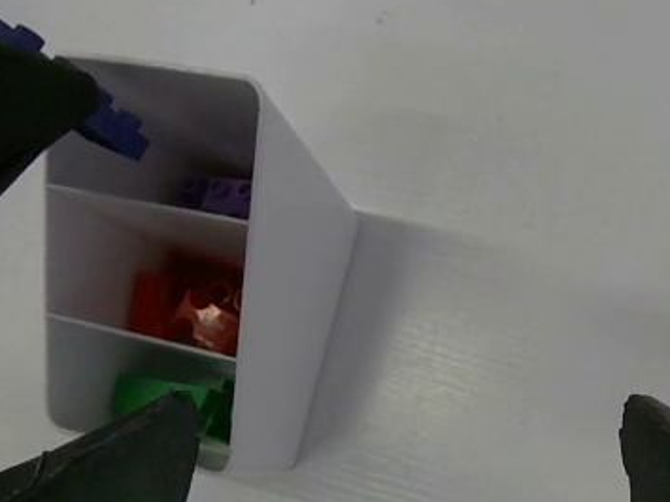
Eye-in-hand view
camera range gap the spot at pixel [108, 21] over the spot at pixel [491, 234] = 117 mm.
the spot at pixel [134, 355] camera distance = 374 mm.
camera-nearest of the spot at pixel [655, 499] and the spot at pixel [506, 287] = The spot at pixel [655, 499].
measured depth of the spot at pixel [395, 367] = 368 mm.
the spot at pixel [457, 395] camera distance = 354 mm.
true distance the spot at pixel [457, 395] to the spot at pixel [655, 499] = 240 mm.
